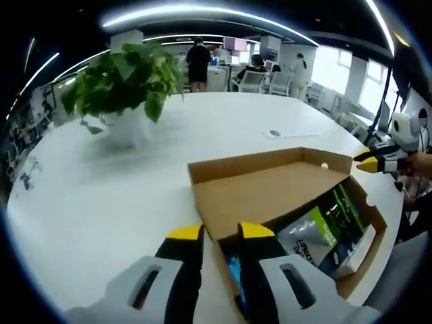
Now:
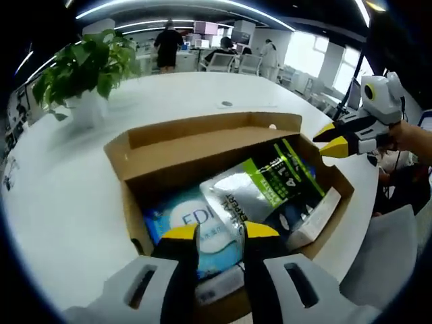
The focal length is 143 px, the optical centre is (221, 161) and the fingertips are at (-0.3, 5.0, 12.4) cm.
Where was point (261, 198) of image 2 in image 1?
[323, 240]
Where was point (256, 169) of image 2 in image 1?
[321, 215]
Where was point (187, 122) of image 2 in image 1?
[248, 159]
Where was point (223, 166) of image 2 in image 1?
[296, 213]
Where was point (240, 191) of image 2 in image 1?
[308, 236]
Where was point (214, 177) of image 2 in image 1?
[289, 225]
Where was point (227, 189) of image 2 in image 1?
[299, 235]
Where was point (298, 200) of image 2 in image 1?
[347, 239]
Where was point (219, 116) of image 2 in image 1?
[277, 152]
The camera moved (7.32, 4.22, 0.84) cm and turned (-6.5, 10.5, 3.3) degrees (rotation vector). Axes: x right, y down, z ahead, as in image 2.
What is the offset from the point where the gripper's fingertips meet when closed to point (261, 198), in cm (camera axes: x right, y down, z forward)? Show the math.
Same point in image 1: (323, 240)
Lens distortion: too large to triangulate
Depth ≈ 17.1 cm
Right of the camera ≈ 5.0 cm
Down from the camera ≈ 4.7 cm
From the fingertips = (right, down, depth) - fingertips = (5.0, 4.7, 17.1) - (-0.3, 5.0, 12.4) = (5.3, -0.3, 4.7) cm
Is that point where the fingertips would close? no
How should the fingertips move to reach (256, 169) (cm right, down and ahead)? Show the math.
Same point in image 1: (321, 215)
Lens distortion: too large to triangulate
Depth ≈ 19.2 cm
Right of the camera ≈ 4.9 cm
Down from the camera ≈ 1.1 cm
From the fingertips = (right, down, depth) - fingertips = (4.9, 1.1, 19.2) - (-0.3, 5.0, 12.4) = (5.2, -3.9, 6.8) cm
Is that point where the fingertips would close? no
